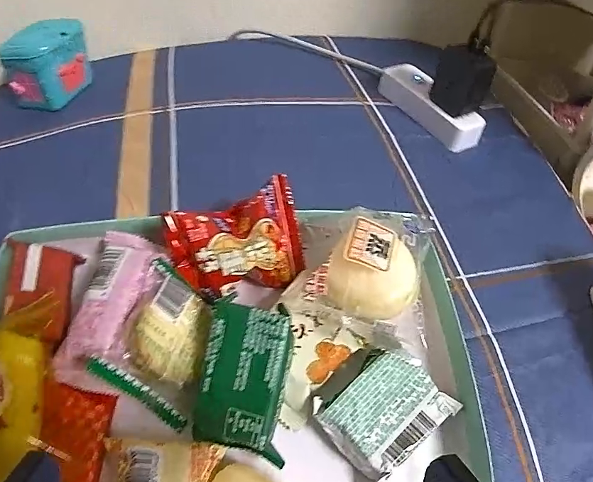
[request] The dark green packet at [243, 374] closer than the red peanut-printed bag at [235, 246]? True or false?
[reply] true
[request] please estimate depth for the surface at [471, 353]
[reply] Depth: 26.9 centimetres.
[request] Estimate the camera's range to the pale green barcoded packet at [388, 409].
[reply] Somewhere near 20.9 centimetres.
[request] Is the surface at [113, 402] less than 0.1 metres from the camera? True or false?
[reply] false
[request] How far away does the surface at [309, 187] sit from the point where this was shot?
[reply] 34.8 centimetres.
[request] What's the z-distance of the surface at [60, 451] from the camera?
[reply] Somewhere near 18.8 centimetres.
